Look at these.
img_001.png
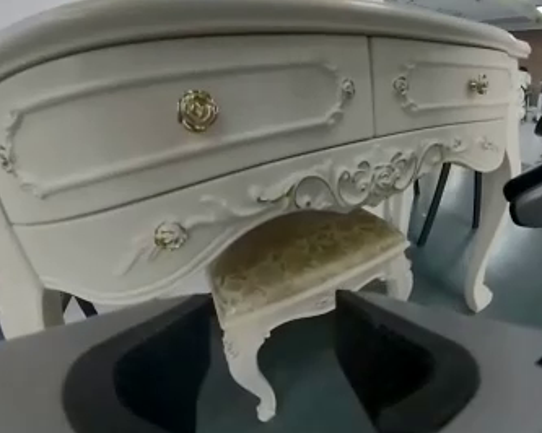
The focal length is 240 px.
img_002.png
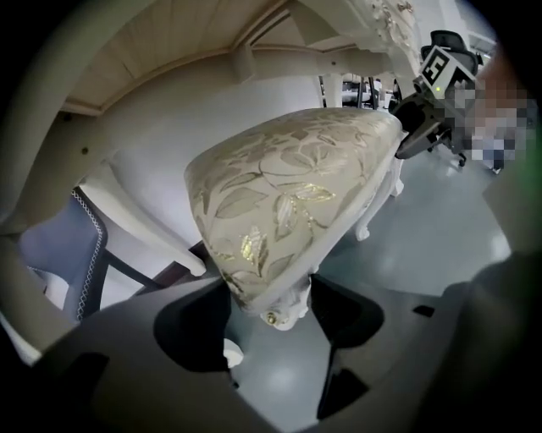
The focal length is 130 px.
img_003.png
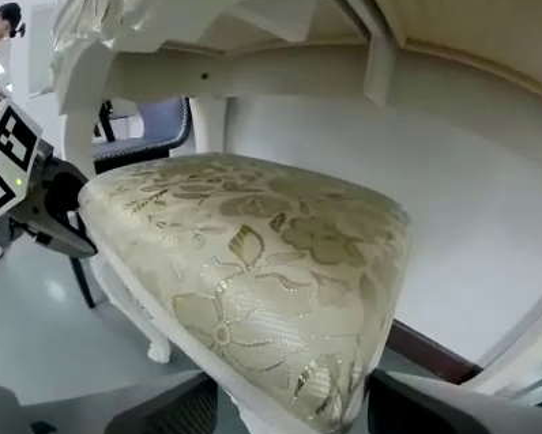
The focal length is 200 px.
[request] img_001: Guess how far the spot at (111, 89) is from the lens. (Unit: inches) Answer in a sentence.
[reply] The z-distance from the camera to the spot at (111, 89) is 5.5 inches.
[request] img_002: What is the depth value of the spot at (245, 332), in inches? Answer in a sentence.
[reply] The camera sees the spot at (245, 332) at a depth of 11.7 inches.
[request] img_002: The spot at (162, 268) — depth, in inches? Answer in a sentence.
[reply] In camera coordinates, the spot at (162, 268) has a depth of 15.9 inches.
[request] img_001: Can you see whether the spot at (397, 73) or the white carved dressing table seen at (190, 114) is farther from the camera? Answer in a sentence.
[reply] Out of the spot at (397, 73) and the white carved dressing table seen at (190, 114), the one further from the camera is the spot at (397, 73).
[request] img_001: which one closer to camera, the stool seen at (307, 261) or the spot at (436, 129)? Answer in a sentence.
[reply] Out of the stool seen at (307, 261) and the spot at (436, 129), closest to the camera is the spot at (436, 129).
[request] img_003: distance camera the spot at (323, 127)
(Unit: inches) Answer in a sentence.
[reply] From where the picture was taken, the spot at (323, 127) is about 17.7 inches away.
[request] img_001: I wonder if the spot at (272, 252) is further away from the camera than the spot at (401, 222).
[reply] nope
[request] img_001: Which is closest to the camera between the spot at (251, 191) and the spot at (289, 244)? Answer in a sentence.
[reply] Between the spot at (251, 191) and the spot at (289, 244), the lens is nearest to the spot at (251, 191).
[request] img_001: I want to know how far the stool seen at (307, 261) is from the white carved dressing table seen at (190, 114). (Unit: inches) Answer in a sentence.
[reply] The distance separating the stool seen at (307, 261) and the white carved dressing table seen at (190, 114) is roughly 11.0 inches.
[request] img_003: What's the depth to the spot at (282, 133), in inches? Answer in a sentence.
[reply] Along the camera's viewing axis, the spot at (282, 133) is 20.8 inches out.
